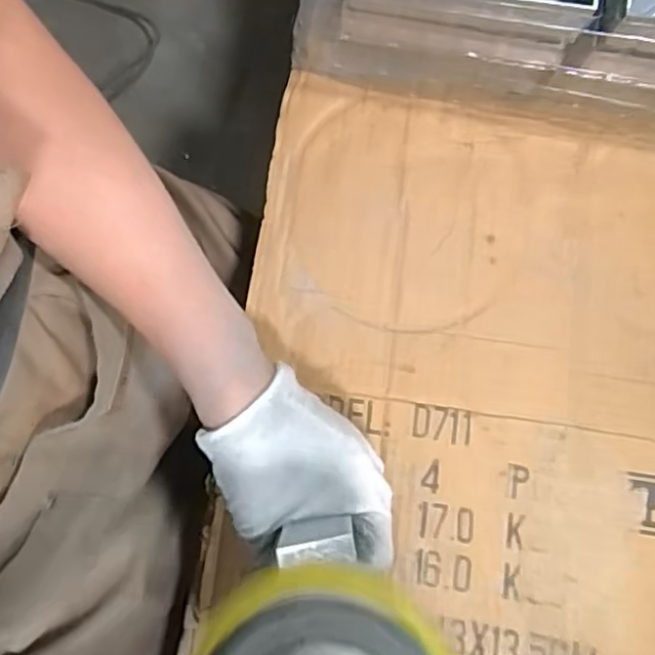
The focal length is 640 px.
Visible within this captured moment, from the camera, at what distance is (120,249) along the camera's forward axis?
1.011 ft

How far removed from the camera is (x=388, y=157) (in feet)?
1.403

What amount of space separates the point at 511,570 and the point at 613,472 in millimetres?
85

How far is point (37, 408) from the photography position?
342 millimetres

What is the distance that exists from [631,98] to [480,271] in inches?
5.82

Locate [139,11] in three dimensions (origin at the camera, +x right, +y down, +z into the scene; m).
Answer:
(-0.378, -0.632, 1.168)

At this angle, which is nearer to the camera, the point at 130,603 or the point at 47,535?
the point at 47,535

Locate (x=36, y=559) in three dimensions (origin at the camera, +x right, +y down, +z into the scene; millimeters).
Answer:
(-166, 128, 389)

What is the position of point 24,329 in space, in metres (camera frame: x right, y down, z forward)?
(-0.159, -0.001, 0.336)

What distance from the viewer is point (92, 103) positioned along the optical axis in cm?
29.9

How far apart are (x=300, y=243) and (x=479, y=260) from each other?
0.120 meters

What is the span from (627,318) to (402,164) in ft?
0.577

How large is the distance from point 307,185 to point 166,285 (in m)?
0.150

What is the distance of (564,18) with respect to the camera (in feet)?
1.055

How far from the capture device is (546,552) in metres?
0.415

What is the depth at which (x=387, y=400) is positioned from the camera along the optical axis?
41.8 cm

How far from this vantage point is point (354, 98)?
43.0 centimetres

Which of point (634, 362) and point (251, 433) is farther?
point (634, 362)

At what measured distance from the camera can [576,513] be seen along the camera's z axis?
41.5 cm

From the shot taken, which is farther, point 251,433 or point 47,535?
point 47,535

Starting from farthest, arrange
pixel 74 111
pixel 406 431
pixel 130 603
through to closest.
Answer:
1. pixel 130 603
2. pixel 406 431
3. pixel 74 111

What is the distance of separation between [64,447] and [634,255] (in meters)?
0.365

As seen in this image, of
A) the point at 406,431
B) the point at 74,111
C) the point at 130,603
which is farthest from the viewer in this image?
the point at 130,603
